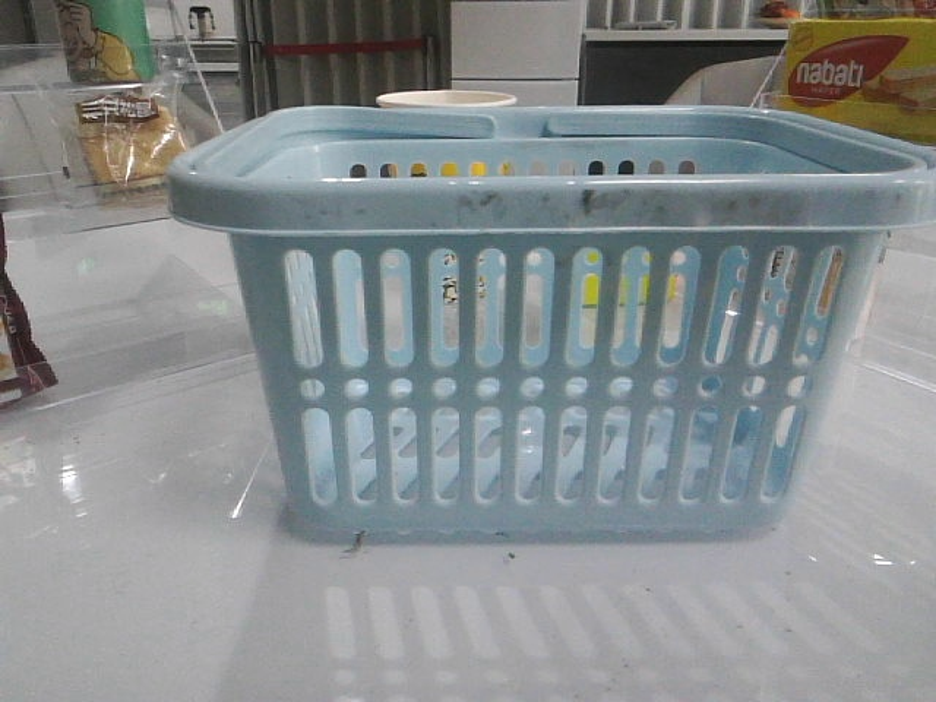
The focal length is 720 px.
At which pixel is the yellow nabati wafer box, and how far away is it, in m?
(875, 70), 0.586 m
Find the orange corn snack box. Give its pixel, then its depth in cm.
(828, 290), 29.4 cm
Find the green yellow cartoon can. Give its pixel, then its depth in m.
(101, 41), 0.571 m
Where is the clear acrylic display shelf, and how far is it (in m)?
(884, 92), 0.583 m
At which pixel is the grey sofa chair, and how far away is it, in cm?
(740, 81), 162.6 cm
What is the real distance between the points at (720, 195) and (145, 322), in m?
0.515
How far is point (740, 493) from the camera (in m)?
0.340
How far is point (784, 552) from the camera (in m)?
0.347
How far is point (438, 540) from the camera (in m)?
0.358
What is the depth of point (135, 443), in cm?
43.9
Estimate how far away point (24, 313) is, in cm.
48.1
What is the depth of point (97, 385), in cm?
50.4
